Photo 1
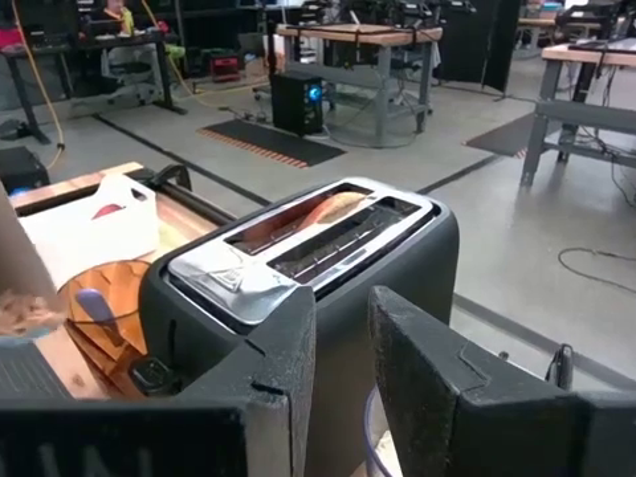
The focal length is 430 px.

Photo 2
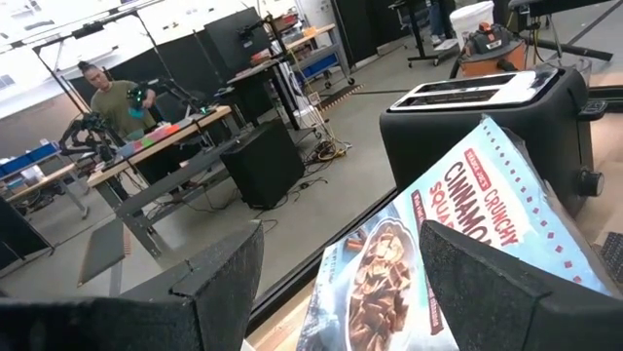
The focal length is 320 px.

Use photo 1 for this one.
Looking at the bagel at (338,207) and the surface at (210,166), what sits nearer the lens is the bagel at (338,207).
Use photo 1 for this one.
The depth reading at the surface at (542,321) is 166 cm.
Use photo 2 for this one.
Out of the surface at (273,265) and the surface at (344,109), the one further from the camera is the surface at (344,109).
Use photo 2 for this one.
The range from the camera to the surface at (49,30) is 329 cm.
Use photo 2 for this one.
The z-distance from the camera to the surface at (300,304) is 45 cm.
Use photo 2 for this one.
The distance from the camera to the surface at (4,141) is 360 cm.
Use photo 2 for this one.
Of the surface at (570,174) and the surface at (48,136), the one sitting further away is the surface at (48,136).
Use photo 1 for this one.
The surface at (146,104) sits 459 cm from the camera.
